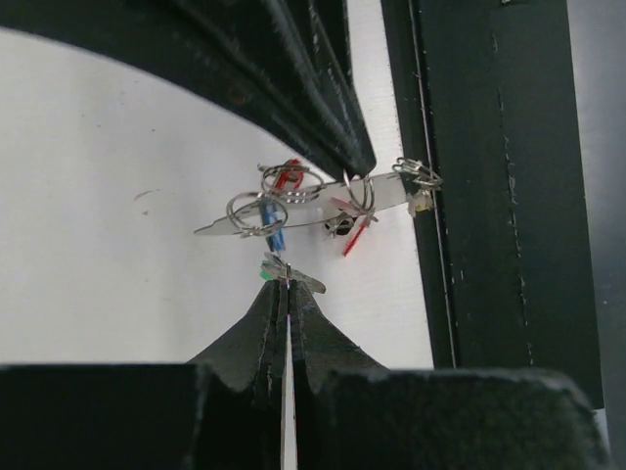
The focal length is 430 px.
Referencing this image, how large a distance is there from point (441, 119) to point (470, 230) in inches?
3.99

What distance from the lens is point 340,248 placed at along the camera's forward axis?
0.379 m

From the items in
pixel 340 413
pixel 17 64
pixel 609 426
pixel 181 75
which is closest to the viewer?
pixel 340 413

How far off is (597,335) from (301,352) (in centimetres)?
41.2

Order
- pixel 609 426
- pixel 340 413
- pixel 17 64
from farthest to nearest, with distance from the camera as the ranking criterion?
pixel 609 426 > pixel 17 64 > pixel 340 413

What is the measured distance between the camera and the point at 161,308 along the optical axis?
1.227ft

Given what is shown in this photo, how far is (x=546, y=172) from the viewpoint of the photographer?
38.5 cm

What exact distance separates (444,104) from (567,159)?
0.121 m

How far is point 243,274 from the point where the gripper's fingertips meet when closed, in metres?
0.234

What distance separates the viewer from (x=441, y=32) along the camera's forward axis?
37.5 cm

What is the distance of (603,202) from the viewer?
1.282 ft

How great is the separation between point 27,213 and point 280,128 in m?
0.345

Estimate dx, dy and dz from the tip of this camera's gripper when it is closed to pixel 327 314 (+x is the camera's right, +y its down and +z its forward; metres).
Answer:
(0.020, 0.052, 0.233)

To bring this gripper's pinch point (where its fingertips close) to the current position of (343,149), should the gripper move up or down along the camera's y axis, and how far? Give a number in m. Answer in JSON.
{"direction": "up", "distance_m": 0.046}

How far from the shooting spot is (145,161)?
0.367m

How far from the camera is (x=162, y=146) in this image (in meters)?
0.367

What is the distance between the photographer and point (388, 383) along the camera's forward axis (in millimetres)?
33

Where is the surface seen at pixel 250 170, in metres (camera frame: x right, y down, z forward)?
(-0.055, -0.056, 0.371)

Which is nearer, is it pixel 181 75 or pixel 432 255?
pixel 181 75

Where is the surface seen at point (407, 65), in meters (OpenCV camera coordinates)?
(0.083, -0.149, 0.378)

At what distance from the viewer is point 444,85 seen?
378 mm

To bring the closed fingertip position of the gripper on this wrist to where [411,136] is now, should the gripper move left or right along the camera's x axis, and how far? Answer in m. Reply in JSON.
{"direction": "right", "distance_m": 0.095}

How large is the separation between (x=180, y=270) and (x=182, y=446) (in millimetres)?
361

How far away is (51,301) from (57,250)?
1.83 inches

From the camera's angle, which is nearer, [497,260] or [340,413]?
[340,413]

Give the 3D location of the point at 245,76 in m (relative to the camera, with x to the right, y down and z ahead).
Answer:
(-0.017, -0.039, 0.105)

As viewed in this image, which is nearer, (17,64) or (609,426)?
(17,64)
